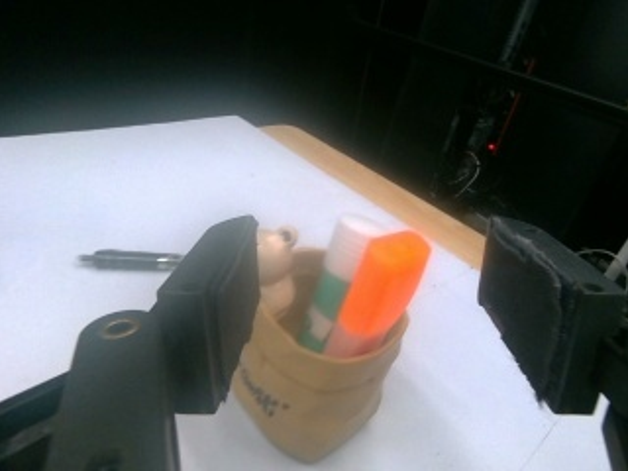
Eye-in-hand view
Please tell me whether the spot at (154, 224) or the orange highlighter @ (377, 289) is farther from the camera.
spot at (154, 224)
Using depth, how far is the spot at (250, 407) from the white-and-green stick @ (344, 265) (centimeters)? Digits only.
9.5
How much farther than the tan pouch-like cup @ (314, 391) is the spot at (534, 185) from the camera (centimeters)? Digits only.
147.5
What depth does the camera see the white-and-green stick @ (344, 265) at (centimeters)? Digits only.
17.0
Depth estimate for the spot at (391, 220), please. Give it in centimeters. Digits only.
42.6
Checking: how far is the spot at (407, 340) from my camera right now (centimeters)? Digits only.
28.9
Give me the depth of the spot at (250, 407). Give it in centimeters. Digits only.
21.2
